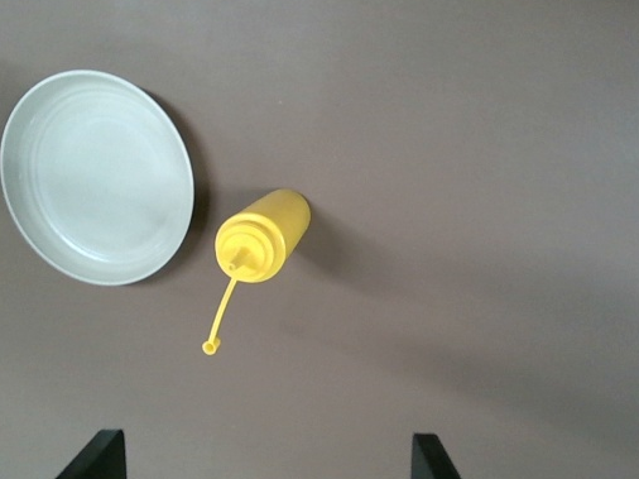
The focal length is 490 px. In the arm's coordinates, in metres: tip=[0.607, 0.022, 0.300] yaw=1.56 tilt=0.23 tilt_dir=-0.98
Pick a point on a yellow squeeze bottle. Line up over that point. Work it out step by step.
Yellow squeeze bottle: pixel (255, 242)
Where the gripper would land: (353, 252)
Offset right in the picture ≈ -0.049 m
Offset up in the picture ≈ 0.037 m
Picture right, in the arm's axes = (cos(yaw), sin(yaw)) = (cos(1.56), sin(1.56)) = (0.011, 1.000)
Picture up, in the arm's axes = (-sin(yaw), cos(yaw)) = (-1.000, 0.011)
Move = offset right * picture right + offset up * picture up = -0.049 * (0.011, 1.000) + 0.037 * (-1.000, 0.011) = (-0.038, -0.049) m
New position = tip + move = (0.607, 0.022) + (-0.038, -0.049) = (0.569, -0.027) m
Distance to move = sqrt((-0.038)^2 + (-0.049)^2) = 0.062 m
Lined up to begin with (within 0.02 m)? 0.062 >= 0.02, so no
